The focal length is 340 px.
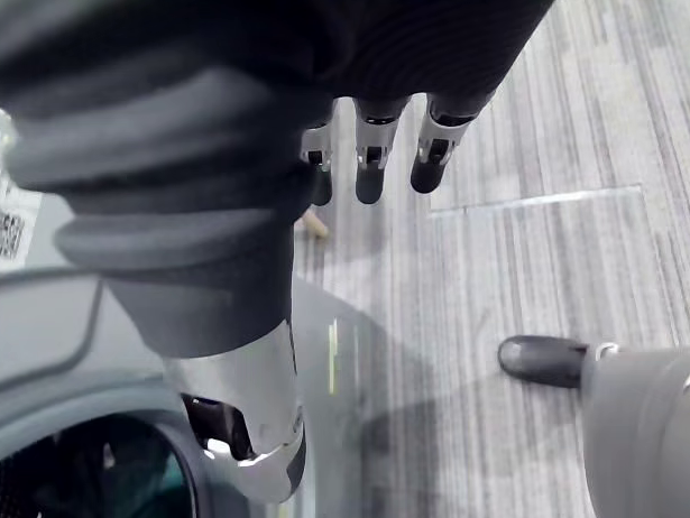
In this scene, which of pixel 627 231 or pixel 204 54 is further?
pixel 627 231

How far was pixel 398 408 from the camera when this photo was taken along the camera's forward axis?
1.808 feet

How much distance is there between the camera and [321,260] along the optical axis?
0.680 m

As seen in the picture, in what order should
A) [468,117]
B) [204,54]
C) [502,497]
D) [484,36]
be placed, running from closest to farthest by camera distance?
[204,54], [484,36], [468,117], [502,497]

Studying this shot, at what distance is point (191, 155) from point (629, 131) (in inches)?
28.74

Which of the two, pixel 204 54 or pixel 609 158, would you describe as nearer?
pixel 204 54

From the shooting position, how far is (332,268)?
26.23 inches

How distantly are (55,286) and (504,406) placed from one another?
55.3 centimetres

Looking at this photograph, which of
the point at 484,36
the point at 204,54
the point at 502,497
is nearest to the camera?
the point at 204,54

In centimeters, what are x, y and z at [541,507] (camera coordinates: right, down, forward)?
(26.9, 34.1, 45.6)

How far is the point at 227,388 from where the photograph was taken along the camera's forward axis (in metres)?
0.070

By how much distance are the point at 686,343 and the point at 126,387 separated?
2.114 ft

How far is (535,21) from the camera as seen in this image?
0.234ft

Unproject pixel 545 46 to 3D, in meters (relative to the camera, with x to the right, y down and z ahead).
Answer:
(0.372, -0.394, 0.661)

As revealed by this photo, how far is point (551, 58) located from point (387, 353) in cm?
61.3

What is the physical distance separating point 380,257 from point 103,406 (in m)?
0.509

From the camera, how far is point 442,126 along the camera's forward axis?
0.125m

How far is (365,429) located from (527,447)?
0.240 metres

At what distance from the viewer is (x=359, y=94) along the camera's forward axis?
7.4 cm

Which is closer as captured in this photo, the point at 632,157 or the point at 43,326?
the point at 43,326

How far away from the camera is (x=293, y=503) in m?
0.329

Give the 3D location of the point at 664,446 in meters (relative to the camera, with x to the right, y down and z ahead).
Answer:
(0.185, 0.109, 0.194)

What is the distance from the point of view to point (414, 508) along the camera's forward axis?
0.502 m
